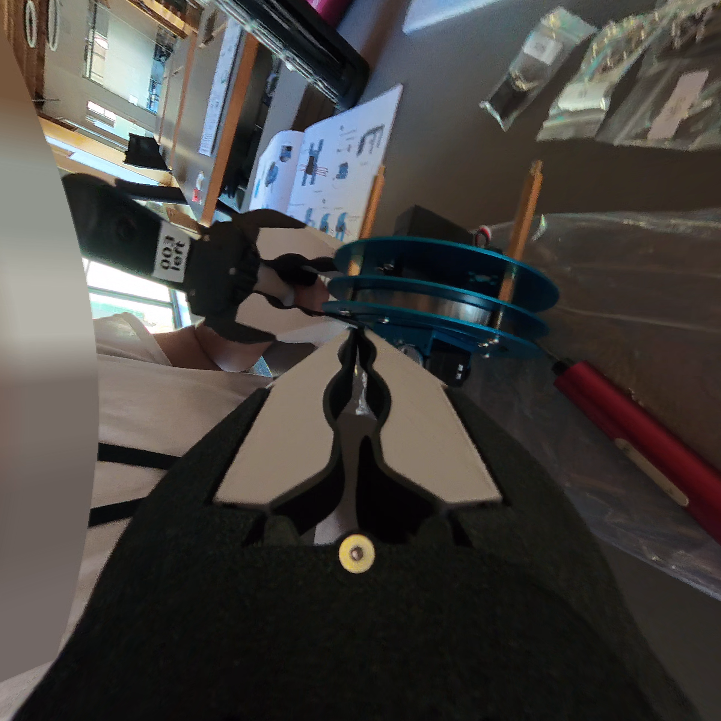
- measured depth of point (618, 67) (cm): 16.4
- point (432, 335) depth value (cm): 13.7
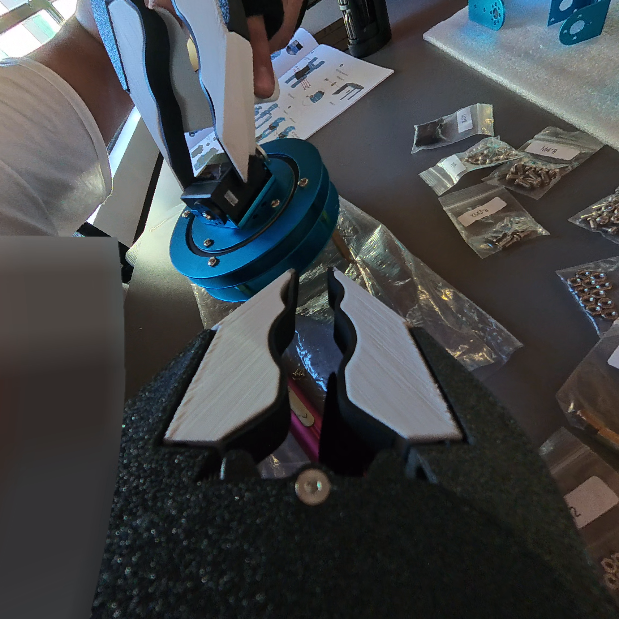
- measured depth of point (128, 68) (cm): 16.3
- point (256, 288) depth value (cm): 17.0
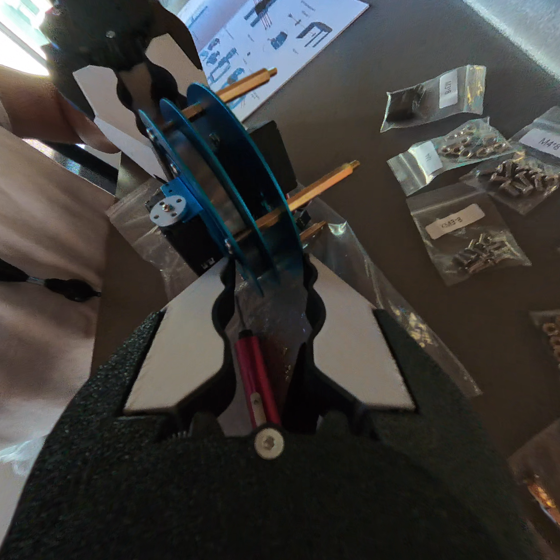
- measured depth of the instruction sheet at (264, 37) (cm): 31.5
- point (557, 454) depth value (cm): 10.9
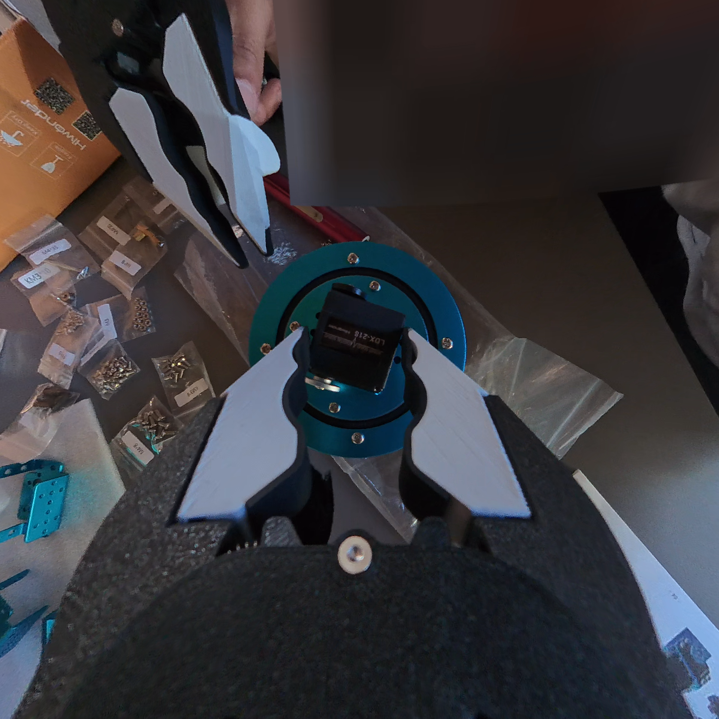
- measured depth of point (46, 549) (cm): 24.0
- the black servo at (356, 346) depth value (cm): 14.3
